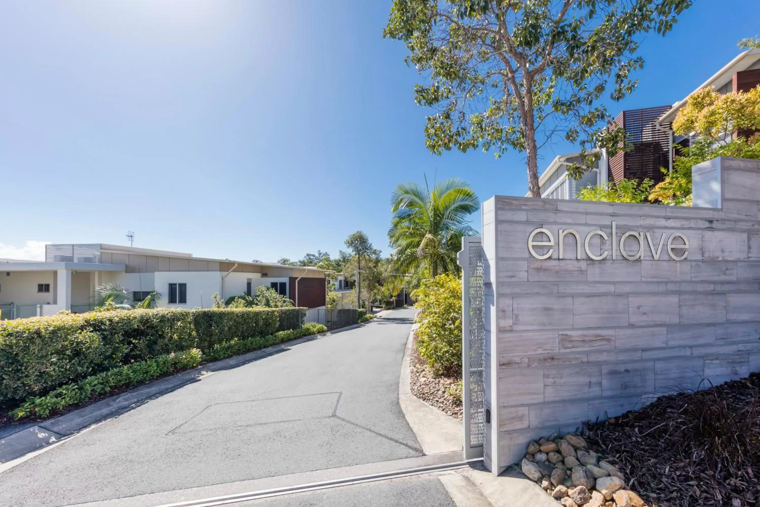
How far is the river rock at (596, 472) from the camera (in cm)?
276.2
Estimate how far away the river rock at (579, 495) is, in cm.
260.5
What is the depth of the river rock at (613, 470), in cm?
276.6
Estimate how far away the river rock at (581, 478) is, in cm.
276.4
